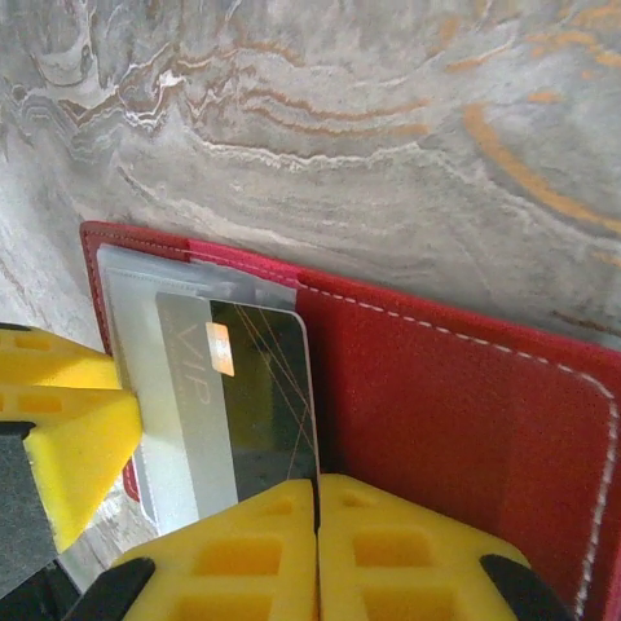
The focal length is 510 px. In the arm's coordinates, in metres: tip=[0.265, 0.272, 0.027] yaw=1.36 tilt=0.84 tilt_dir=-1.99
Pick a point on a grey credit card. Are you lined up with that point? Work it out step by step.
Grey credit card: at (237, 356)
Going straight down, the gripper lands at: (345, 485)
Offset right in the image ~ -0.024 m
Offset up in the image ~ 0.022 m
Image right, in the arm's axes = (cos(yaw), sin(yaw)) = (cos(1.36), sin(1.36)) = (0.209, 0.978)
Image up, in the arm's axes = (-sin(yaw), cos(yaw)) = (-0.978, 0.209)
Move = offset right * image right + offset up * image up = -0.024 * (0.209, 0.978) + 0.022 * (-0.978, 0.209) = (-0.027, -0.019) m
Target = tip + move = (0.265, 0.272) + (-0.027, -0.019) = (0.238, 0.253) m
Length of the move = sqrt((-0.027)**2 + (-0.019)**2) = 0.033 m
Lined up (within 0.02 m)? 0.033 >= 0.02, so no
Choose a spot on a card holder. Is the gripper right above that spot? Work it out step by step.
Card holder: at (519, 430)
Going straight down, the gripper lands at: (345, 485)
Offset right in the image ~ 0.032 m
Offset up in the image ~ 0.024 m
Image right, in the arm's axes = (cos(yaw), sin(yaw)) = (cos(1.36), sin(1.36)) = (0.209, 0.978)
Image up, in the arm's axes = (-sin(yaw), cos(yaw)) = (-0.978, 0.209)
Move = offset right * image right + offset up * image up = 0.032 * (0.209, 0.978) + 0.024 * (-0.978, 0.209) = (-0.017, 0.036) m
Target = tip + move = (0.265, 0.272) + (-0.017, 0.036) = (0.248, 0.308) m
Length of the move = sqrt((-0.017)**2 + 0.036**2) = 0.040 m
Lined up (within 0.02 m)? 0.040 >= 0.02, so no
